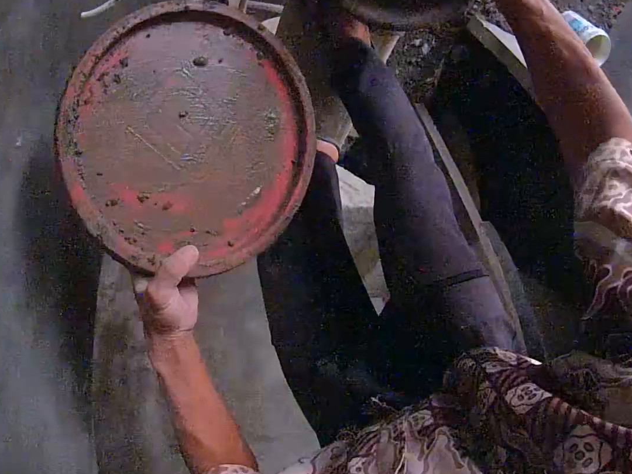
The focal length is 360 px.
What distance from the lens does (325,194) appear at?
525mm

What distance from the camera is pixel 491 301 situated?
1.296 feet

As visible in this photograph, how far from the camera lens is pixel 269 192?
0.424 meters

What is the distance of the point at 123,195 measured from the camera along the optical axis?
32.2 cm

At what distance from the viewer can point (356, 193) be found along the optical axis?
1.602 feet

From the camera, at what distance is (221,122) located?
38.1 cm
